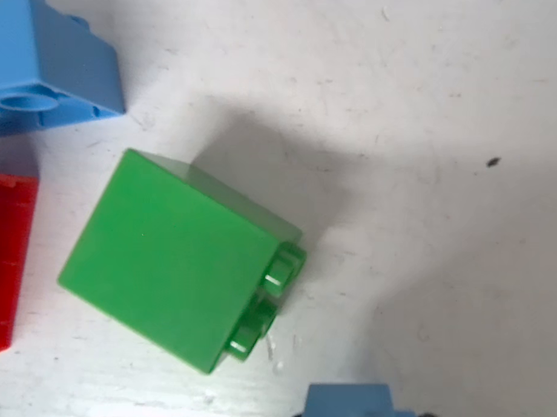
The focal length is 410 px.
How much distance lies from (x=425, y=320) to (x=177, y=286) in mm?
67

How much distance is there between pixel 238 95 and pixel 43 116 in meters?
0.057

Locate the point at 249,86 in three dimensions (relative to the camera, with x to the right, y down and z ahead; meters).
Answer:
(-0.007, -0.033, 0.122)

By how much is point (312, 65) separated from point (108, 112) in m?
0.058

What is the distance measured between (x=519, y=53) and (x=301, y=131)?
67 millimetres

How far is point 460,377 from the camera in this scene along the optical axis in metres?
0.109

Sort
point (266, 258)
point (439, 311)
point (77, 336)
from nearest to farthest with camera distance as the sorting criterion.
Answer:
point (266, 258), point (439, 311), point (77, 336)

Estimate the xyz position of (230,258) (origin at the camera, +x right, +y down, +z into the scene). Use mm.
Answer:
(-9, 10, 92)

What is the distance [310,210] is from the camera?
4.67 inches

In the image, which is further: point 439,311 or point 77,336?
point 77,336

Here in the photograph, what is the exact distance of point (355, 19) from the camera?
11.5 centimetres

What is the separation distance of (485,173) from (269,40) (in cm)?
7.2

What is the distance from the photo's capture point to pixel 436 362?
11.1 cm

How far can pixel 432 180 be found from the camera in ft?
0.364

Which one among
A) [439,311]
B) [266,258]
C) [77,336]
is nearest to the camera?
[266,258]

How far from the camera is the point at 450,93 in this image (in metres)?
0.109

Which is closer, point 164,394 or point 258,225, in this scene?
point 258,225

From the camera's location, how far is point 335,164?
0.383 feet

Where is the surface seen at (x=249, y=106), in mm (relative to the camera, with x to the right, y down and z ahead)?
(-7, -28, 122)

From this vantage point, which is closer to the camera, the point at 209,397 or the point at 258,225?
the point at 258,225

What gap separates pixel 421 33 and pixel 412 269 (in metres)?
0.064

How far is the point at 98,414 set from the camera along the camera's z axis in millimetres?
133

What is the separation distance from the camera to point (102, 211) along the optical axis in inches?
3.87
